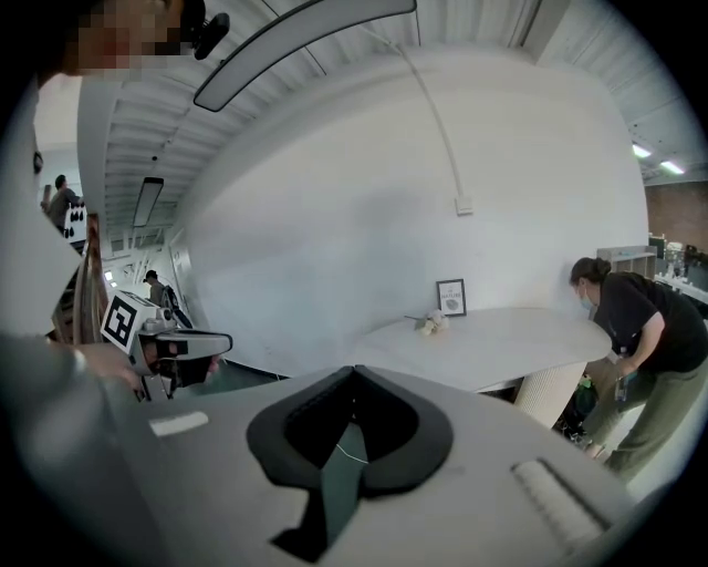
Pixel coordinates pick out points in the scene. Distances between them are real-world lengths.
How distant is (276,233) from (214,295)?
1428 millimetres

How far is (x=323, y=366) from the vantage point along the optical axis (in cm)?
136.0

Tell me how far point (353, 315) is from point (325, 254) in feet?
1.476

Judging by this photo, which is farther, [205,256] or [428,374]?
[205,256]

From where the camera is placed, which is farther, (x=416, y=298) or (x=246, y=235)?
(x=246, y=235)

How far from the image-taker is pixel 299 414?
54 mm

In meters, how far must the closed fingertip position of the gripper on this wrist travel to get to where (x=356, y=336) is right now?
1.103

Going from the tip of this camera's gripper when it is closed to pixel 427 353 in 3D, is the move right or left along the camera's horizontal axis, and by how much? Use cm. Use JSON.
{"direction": "right", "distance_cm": 30.7}

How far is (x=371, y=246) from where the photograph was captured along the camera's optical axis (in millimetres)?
976

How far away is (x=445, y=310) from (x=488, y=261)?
36.5 centimetres

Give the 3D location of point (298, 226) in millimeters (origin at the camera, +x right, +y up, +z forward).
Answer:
(-390, 401, 1111)

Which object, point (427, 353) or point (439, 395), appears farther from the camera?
point (427, 353)

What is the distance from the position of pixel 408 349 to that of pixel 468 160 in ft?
3.367

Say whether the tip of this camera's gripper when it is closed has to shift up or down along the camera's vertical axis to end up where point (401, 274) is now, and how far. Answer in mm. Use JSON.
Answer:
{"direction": "up", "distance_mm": 109}

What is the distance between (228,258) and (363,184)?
1.506m

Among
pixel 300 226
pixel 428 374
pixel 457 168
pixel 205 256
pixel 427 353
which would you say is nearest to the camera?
pixel 428 374

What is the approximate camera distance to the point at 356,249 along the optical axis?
1.010 m

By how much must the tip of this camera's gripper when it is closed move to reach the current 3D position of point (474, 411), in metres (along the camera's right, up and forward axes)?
(0.054, 0.003, -0.059)

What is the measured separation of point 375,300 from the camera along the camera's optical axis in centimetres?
105.0

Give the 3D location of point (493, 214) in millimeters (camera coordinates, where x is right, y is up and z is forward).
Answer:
(750, 371, 705)

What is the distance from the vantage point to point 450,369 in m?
0.505

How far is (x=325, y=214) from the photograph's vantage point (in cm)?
102.1

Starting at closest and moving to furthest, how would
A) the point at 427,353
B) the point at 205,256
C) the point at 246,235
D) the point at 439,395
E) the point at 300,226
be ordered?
the point at 439,395
the point at 427,353
the point at 300,226
the point at 246,235
the point at 205,256

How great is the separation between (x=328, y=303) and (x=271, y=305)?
1.930 ft

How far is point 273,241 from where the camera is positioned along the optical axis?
1.218 m

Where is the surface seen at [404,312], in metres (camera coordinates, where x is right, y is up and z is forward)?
(0.313, -0.181, 1.003)

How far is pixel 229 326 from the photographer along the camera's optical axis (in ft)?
5.916
